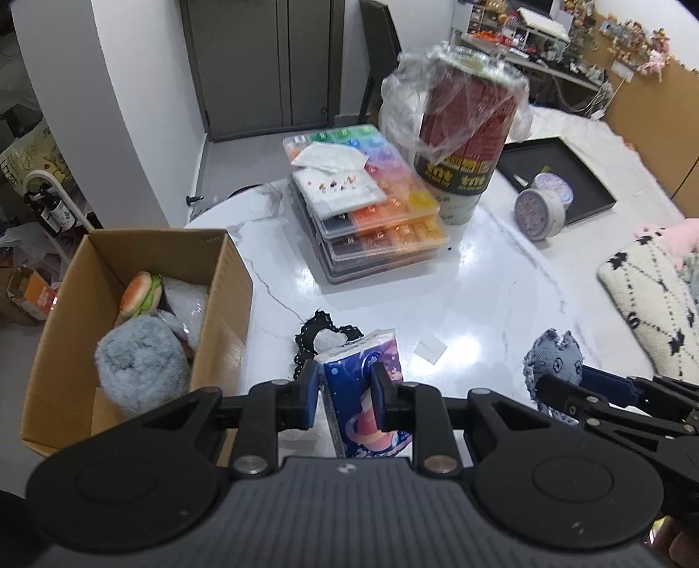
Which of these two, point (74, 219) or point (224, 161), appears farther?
point (224, 161)

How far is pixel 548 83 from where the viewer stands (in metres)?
1.438

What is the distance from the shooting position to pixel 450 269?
0.360m

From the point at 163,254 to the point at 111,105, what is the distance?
0.711m

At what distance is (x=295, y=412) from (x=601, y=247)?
41.28 inches

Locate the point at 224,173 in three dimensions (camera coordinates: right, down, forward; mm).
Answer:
(-620, -606, 1504)

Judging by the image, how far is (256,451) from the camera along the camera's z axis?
6.4 centimetres

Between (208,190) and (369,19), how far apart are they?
1134 mm

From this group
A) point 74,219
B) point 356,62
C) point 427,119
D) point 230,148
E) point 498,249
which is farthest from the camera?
point 230,148

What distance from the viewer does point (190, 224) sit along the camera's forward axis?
38.1cm

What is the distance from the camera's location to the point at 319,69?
1.450 meters

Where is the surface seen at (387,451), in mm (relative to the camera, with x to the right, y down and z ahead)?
(23, 86, 160)

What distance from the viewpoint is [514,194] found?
33.09 inches

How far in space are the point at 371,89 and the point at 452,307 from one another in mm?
1657

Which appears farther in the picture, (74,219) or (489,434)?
(74,219)

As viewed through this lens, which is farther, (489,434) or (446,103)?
(446,103)

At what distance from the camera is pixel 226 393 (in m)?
0.226

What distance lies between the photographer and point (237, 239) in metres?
0.370

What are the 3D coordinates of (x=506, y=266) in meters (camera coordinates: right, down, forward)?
(0.199, -0.032, 0.368)

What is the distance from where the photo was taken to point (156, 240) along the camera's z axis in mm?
247

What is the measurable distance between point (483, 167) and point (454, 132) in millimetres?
73

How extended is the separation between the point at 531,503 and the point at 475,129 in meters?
0.293

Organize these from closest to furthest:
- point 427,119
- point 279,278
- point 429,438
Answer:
point 429,438, point 427,119, point 279,278
